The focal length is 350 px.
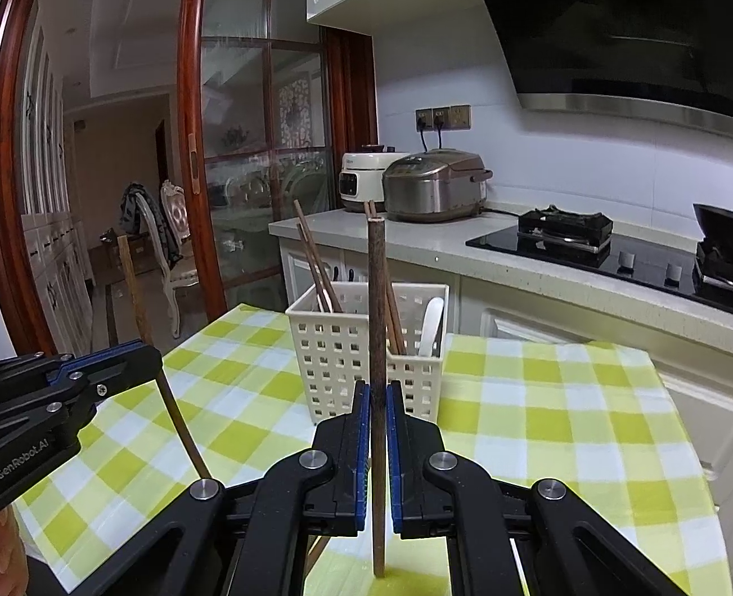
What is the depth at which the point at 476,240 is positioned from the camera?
2.409 ft

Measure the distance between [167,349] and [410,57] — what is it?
223.5cm

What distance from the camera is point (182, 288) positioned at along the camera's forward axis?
2273 millimetres

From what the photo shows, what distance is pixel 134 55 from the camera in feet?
9.521

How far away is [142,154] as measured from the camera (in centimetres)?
414.7

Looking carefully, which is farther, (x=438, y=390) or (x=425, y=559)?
(x=438, y=390)

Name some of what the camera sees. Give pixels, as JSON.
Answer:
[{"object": "darker chopstick", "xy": [376, 296]}]

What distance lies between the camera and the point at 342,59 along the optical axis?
134.9 centimetres

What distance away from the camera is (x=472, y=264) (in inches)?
25.62

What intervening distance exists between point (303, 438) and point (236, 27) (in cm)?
147.9

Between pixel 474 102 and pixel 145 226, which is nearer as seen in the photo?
pixel 474 102

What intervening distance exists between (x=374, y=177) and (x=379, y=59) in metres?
0.697

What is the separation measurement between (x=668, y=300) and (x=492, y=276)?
0.336 meters

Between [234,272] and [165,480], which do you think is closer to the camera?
[165,480]

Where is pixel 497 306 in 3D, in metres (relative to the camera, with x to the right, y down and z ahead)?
(0.263, 0.016, 0.664)

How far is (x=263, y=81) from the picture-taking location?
1196 millimetres

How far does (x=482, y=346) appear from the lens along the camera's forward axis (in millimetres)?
525

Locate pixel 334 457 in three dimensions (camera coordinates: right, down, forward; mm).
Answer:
(-8, 39, 78)
